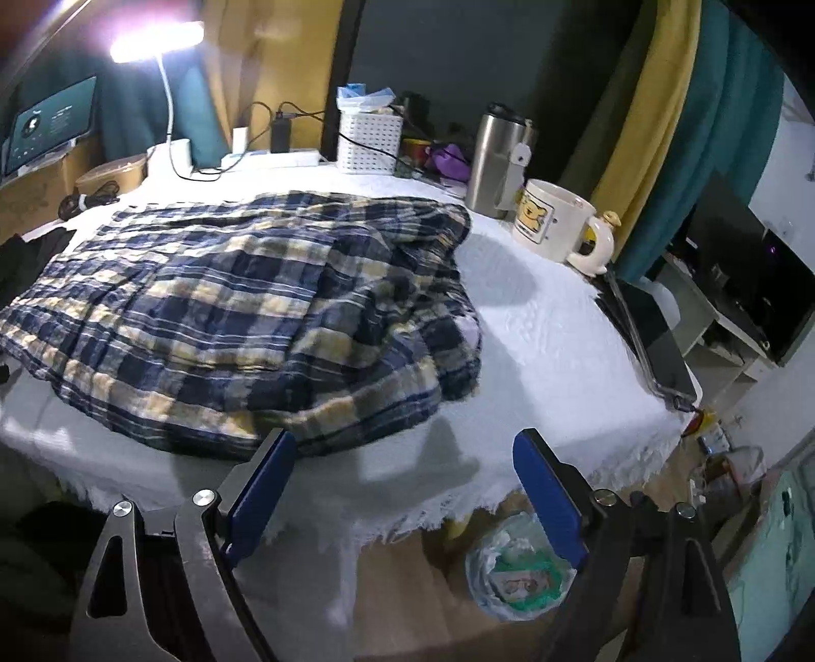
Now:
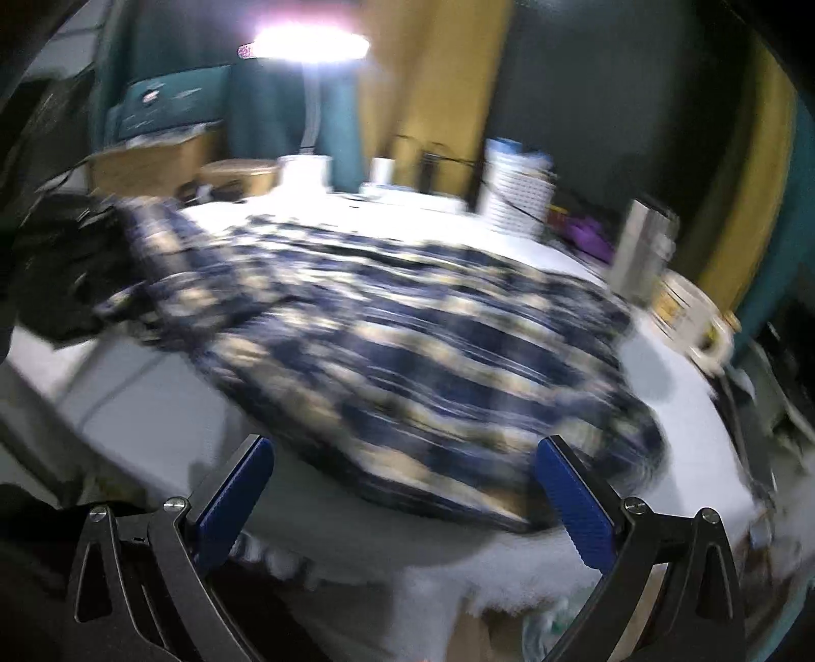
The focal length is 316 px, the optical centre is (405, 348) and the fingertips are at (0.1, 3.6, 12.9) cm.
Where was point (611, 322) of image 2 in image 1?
[432, 229]
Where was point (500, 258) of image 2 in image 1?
[328, 195]
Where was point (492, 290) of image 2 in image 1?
[298, 224]
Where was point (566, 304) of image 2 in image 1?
[382, 222]
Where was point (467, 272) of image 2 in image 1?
[289, 214]
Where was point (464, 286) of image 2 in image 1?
[271, 227]
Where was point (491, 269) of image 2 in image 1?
[313, 206]
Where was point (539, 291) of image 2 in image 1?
[357, 216]
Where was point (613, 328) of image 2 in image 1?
[442, 236]
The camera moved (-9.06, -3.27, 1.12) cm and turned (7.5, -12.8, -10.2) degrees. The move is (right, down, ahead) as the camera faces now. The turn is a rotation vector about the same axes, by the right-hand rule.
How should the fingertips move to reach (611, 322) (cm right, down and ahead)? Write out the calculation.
Same point in image 1: (432, 229)
Lens distortion: too large to triangulate
Depth ≈ 23.9 cm
Right of the camera ≈ 18.5 cm
Down from the camera ≈ -2.3 cm
From the fingertips = (right, down, depth) - fingertips = (18.5, -2.3, 23.9) - (0.1, 3.6, 12.9) = (18.4, -5.9, 11.0) cm
Between the fingers? no
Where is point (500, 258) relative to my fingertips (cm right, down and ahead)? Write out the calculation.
Same point in image 1: (328, 195)
Lens distortion: too large to triangulate
Depth ≈ 32.0 cm
Right of the camera ≈ 10.2 cm
Down from the camera ≈ -9.6 cm
From the fingertips = (right, down, depth) - fingertips = (10.2, -9.6, 32.0) - (0.1, 3.6, 12.9) = (10.1, -13.2, 19.1) cm
Between the fingers? no
